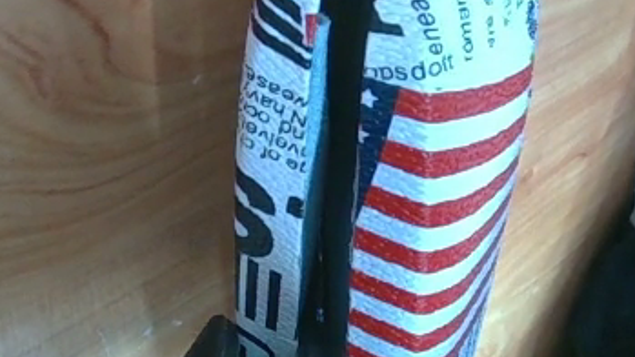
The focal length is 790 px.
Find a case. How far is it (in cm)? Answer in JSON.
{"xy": [441, 184], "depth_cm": 10.5}
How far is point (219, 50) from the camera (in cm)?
13.5
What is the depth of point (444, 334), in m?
0.125
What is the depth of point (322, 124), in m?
0.107
